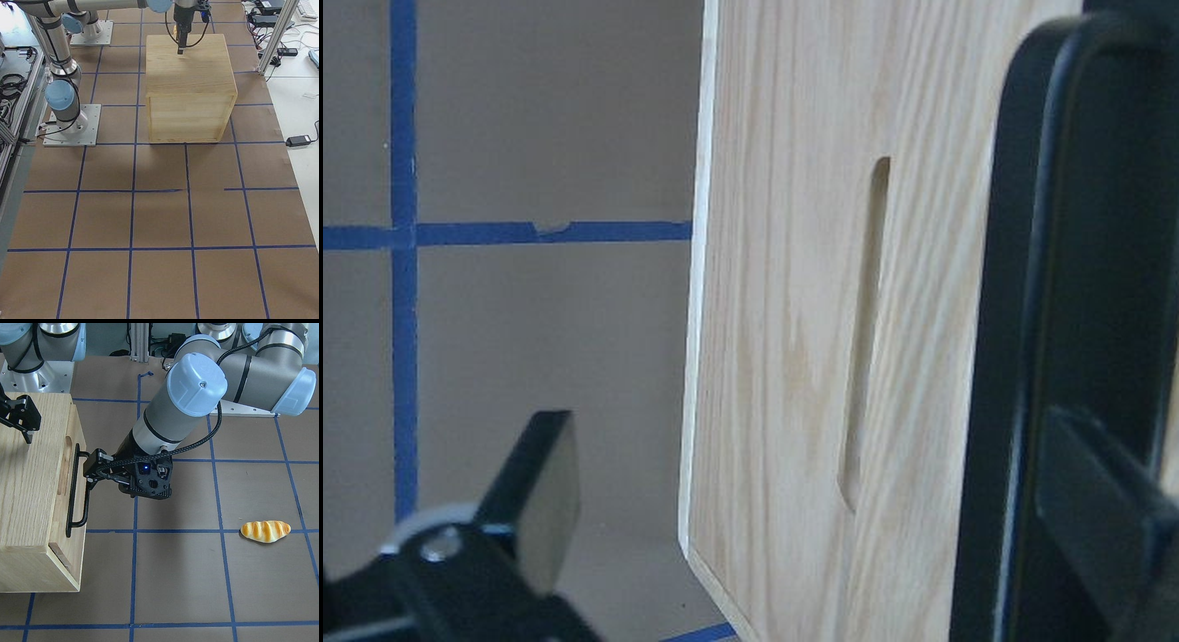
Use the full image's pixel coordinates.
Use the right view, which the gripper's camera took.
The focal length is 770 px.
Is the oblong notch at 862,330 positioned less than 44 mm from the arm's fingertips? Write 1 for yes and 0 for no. 0
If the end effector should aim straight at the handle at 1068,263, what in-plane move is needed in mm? right by 46 / up by 38
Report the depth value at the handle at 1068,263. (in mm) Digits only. 140
